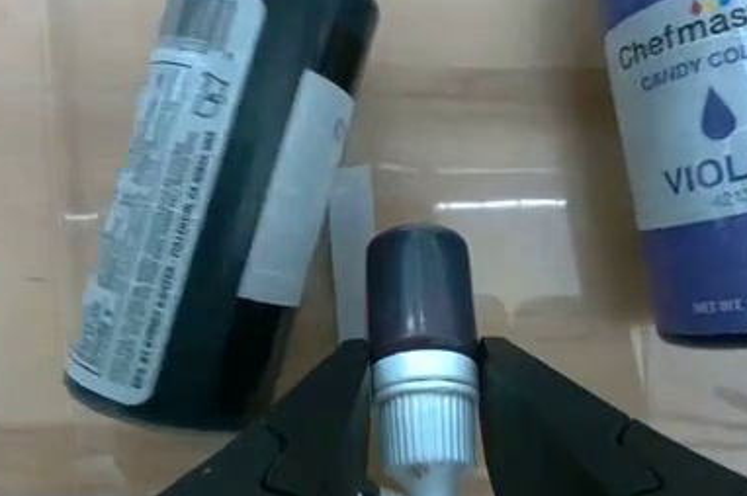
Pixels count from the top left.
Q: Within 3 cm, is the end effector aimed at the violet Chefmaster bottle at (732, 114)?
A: no
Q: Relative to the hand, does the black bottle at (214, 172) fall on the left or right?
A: left
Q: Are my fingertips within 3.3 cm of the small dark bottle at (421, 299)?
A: yes
